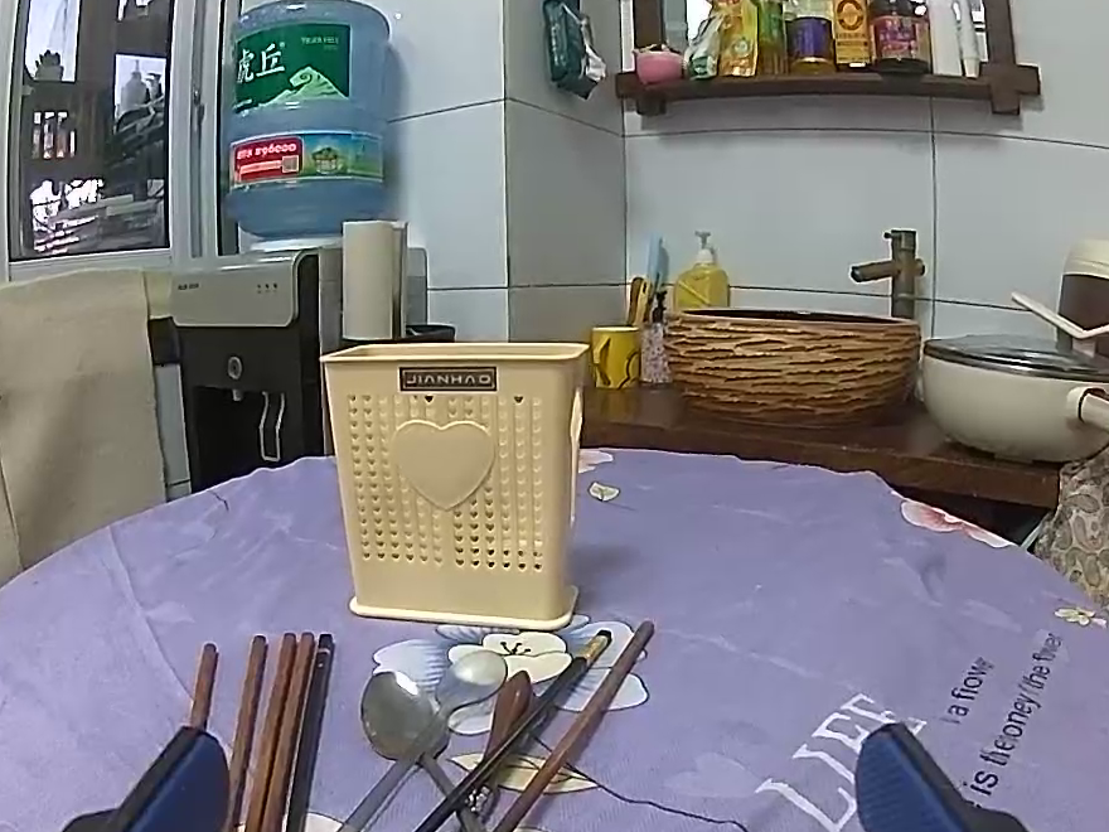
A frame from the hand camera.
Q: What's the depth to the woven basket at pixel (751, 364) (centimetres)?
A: 96.7 cm.
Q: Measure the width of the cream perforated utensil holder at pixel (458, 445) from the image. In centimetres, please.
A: 13.5 cm.
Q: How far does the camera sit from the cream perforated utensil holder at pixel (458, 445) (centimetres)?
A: 41.8 cm.
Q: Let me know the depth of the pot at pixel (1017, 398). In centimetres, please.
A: 75.5 cm.
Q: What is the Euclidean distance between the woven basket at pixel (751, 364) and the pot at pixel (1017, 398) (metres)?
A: 0.348 m.
